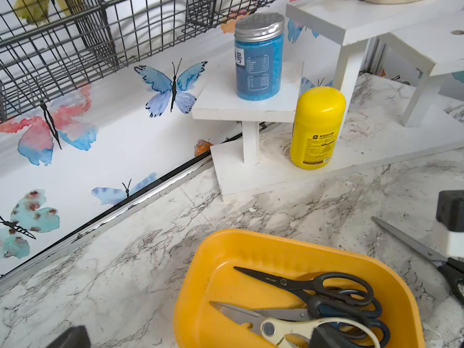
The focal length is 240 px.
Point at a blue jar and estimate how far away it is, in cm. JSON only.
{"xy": [259, 40], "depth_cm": 29.7}
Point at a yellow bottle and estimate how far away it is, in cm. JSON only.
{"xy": [320, 109], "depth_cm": 36.4}
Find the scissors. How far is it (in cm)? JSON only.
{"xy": [270, 327], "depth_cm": 30.3}
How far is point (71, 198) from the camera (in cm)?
45.0
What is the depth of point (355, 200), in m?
0.404
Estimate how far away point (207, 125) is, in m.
0.539
